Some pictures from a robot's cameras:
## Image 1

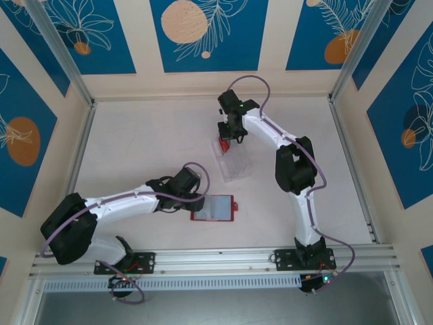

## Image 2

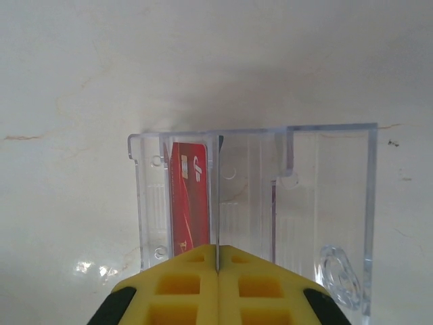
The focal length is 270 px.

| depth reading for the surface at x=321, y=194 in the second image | 0.169 metres |
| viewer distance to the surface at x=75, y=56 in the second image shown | 0.173 metres |
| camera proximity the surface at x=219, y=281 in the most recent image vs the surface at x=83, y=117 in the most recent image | the surface at x=219, y=281 in the most recent image |
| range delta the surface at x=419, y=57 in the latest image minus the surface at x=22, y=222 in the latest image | -0.034 metres |
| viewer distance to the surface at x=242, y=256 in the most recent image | 0.081 metres |
